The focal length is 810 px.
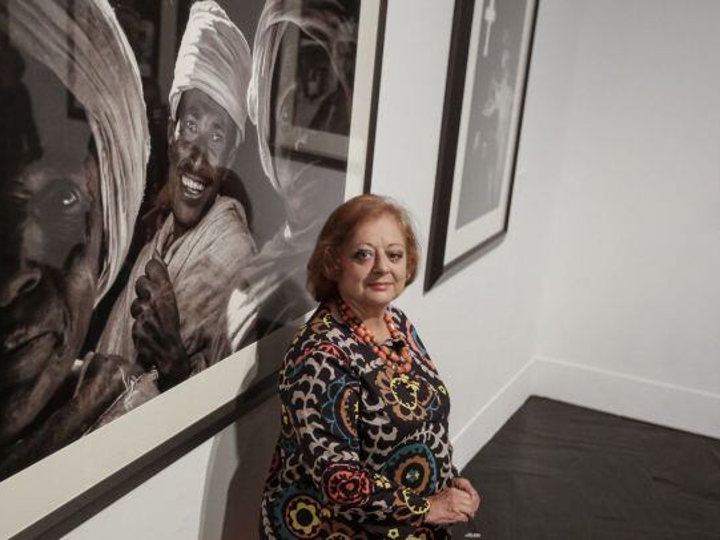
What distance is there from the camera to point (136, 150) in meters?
1.23

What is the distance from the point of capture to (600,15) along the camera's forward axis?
3.83 meters

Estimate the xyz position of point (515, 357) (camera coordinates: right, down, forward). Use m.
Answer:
(0.76, 0.42, 4.01)

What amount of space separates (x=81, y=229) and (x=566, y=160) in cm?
328

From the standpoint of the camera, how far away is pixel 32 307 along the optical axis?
1.08 m

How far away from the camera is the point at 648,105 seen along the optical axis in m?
3.86

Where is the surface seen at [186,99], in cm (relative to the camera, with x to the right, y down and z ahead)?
(-29, -28, 133)

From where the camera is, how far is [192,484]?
160 cm

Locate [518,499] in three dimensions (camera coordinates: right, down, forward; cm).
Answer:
(64, 93, 334)

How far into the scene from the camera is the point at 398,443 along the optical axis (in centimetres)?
165

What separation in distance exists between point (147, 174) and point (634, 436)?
3349 millimetres

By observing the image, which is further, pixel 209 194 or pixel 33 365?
pixel 209 194

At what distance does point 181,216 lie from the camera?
1.38m

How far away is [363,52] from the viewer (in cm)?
188

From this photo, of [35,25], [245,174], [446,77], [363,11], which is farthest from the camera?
[446,77]

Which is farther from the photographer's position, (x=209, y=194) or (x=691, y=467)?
(x=691, y=467)

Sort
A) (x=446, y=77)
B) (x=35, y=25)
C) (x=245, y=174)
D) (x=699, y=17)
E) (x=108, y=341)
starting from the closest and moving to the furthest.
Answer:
(x=35, y=25), (x=108, y=341), (x=245, y=174), (x=446, y=77), (x=699, y=17)

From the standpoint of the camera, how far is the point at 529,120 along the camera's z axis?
3.37m

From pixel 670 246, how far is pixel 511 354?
92 cm

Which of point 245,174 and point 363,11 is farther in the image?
point 363,11

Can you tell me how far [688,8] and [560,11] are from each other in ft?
2.10

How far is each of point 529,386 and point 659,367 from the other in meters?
0.64

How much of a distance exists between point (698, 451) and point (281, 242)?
9.67ft
